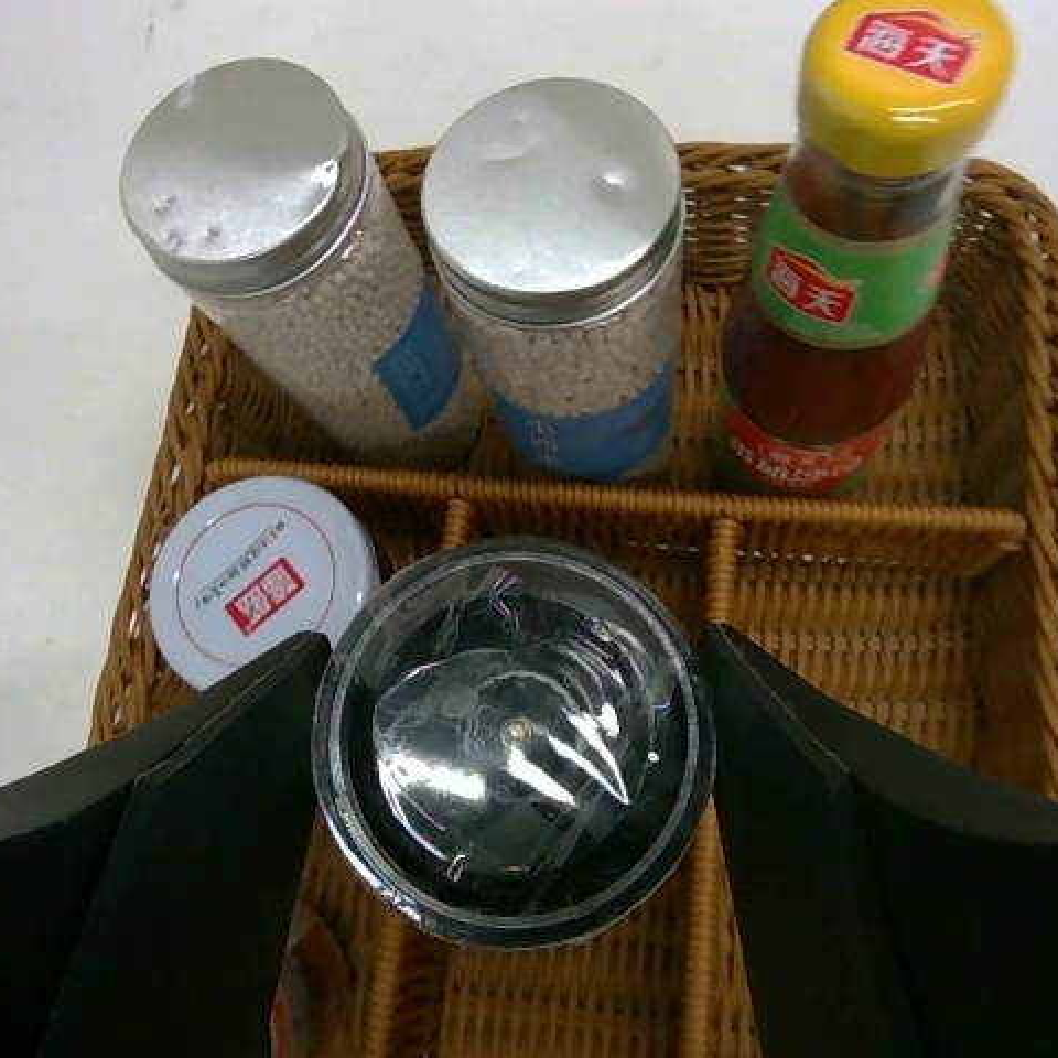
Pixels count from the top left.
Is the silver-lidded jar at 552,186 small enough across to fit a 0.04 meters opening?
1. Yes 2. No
2.

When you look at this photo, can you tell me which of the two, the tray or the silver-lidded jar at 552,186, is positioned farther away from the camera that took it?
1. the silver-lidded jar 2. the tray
2.

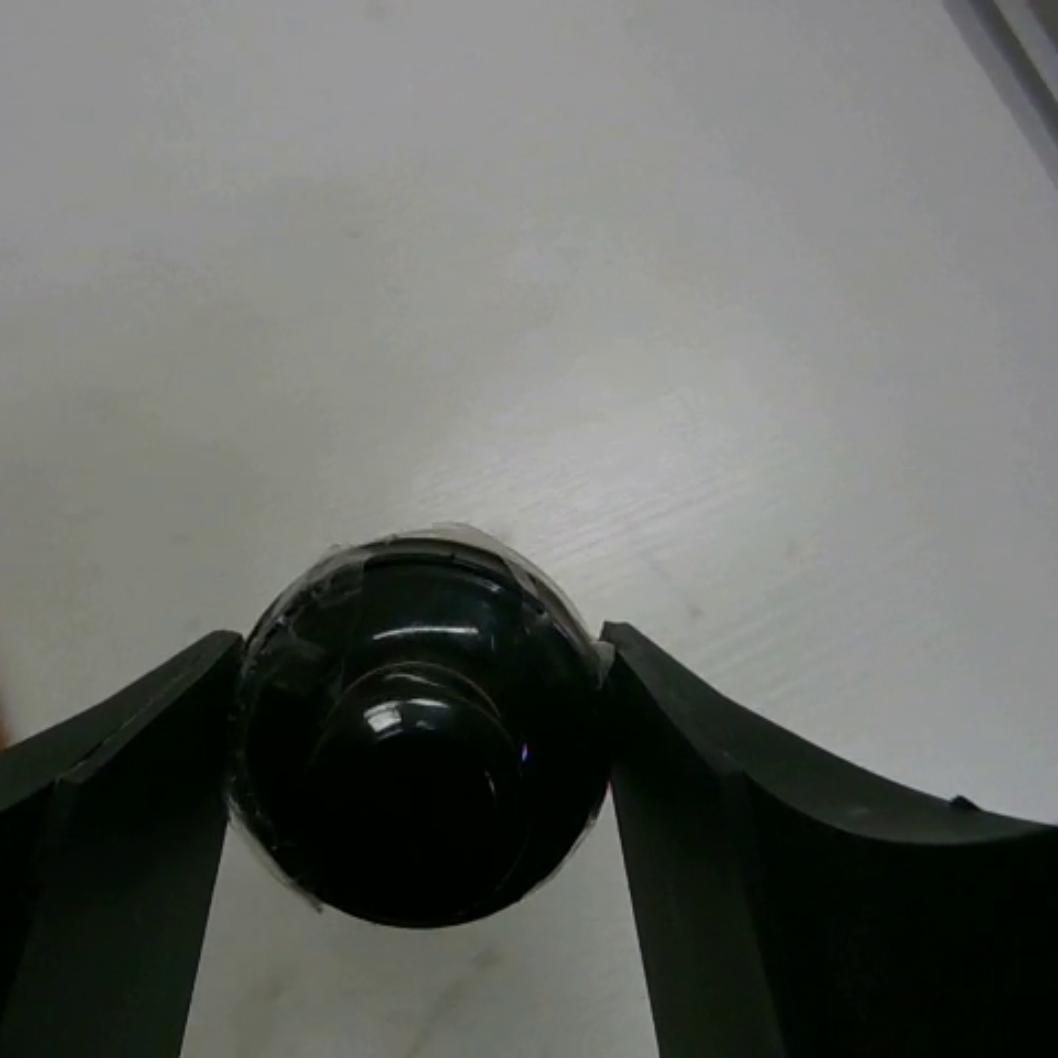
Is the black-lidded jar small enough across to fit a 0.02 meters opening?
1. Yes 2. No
2.

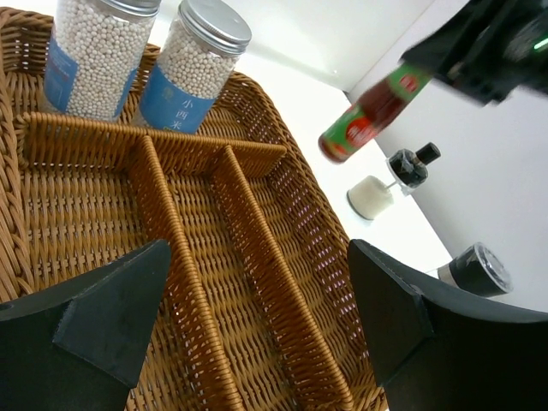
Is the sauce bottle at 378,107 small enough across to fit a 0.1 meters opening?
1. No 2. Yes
2.

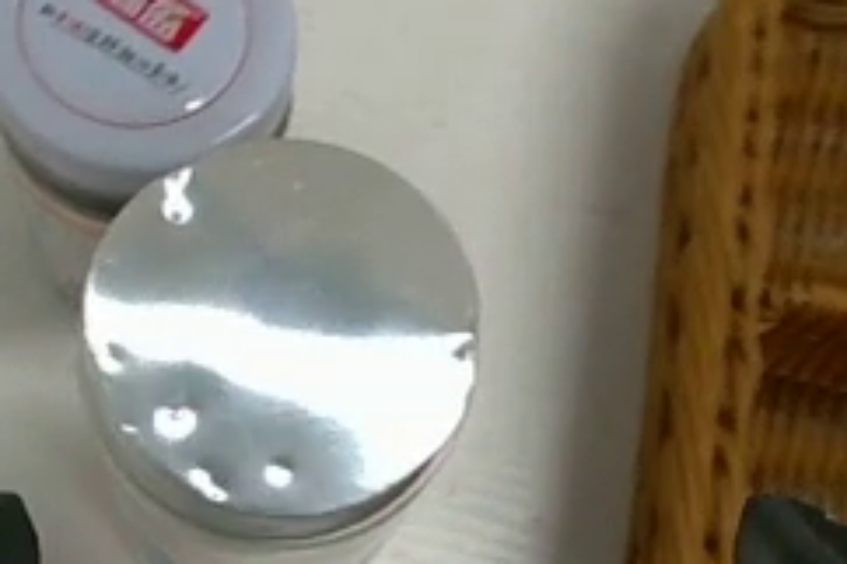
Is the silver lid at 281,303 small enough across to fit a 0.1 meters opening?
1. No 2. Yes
2.

